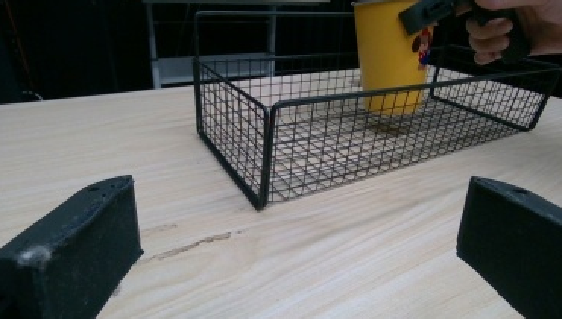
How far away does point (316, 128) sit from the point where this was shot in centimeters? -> It's 38.2 centimetres away.
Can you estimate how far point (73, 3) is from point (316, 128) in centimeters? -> Roughly 141.8 centimetres in a straight line.
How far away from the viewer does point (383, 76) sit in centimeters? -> Maybe 33.8 centimetres.
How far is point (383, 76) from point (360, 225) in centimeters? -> Close to 17.3 centimetres.
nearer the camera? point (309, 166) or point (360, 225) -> Point (360, 225) is closer.
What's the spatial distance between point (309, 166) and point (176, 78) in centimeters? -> It's about 140.0 centimetres.
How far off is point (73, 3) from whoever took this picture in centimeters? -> It's roughly 131.3 centimetres from the lens.
